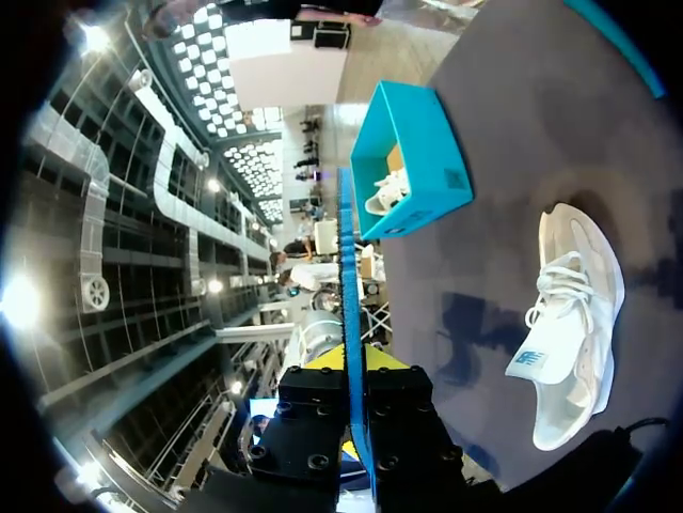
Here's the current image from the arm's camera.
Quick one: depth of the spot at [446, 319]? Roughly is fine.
0.5 m

